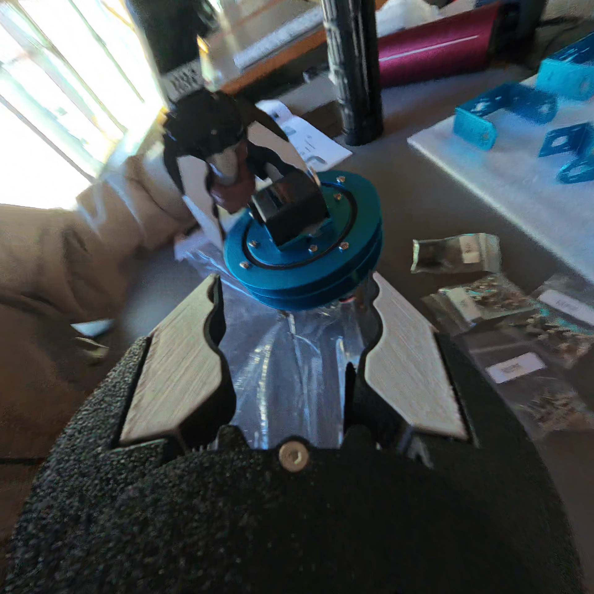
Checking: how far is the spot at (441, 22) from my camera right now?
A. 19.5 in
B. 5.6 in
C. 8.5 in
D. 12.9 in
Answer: D.
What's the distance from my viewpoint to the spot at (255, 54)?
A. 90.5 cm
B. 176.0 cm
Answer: A.
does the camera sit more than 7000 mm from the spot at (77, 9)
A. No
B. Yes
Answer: A.
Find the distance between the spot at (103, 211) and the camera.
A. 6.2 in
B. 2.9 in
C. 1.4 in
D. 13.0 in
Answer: D.
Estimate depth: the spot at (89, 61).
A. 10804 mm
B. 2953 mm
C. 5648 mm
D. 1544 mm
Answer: B.
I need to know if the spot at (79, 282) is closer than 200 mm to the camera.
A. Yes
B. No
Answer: B.
